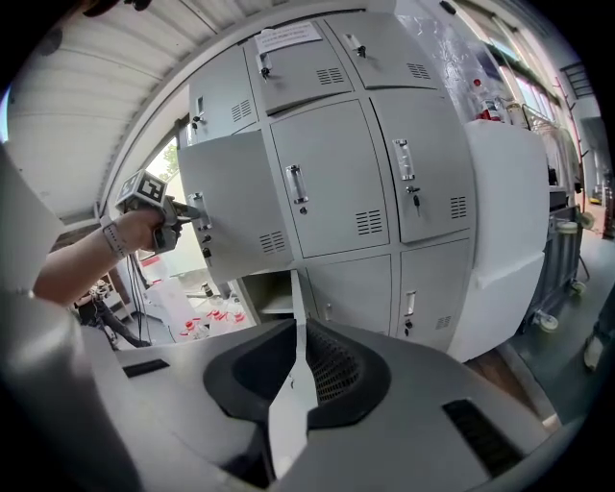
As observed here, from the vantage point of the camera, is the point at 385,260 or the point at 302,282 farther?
the point at 302,282

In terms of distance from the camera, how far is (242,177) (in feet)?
1.257

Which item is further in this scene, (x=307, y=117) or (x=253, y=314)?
(x=253, y=314)

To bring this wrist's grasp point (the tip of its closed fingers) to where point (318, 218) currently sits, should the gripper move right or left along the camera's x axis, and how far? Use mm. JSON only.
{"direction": "right", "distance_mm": 40}

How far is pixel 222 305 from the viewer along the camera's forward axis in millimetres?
1393

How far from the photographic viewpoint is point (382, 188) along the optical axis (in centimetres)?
34.5

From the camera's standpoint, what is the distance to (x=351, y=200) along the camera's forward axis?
370 millimetres

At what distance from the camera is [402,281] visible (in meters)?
0.403

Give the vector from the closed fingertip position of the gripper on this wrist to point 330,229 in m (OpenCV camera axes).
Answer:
(0.073, -0.102, 0.298)

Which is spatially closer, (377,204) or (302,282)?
(377,204)

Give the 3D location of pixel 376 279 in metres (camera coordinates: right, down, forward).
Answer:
(0.215, 0.100, 0.419)

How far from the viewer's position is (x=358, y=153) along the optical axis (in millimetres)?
328

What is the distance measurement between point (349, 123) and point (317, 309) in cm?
58.6

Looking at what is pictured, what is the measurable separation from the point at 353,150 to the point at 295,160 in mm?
157

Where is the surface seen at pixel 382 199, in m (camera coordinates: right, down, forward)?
(0.202, -0.126, 0.351)

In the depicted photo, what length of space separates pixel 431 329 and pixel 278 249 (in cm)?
67.5

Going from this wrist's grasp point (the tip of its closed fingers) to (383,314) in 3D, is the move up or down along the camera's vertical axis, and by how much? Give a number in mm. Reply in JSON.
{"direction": "down", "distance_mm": 187}

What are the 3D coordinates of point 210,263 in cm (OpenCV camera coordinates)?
(-27.9, 5.0, 37.8)

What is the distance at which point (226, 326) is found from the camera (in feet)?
3.146

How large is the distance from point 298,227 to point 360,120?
1.128 ft

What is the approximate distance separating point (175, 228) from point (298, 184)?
32.3 centimetres

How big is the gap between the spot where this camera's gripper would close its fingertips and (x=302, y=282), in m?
0.371

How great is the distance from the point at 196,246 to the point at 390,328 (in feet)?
6.293

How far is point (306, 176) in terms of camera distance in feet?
1.225

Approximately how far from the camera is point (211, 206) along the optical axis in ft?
1.162
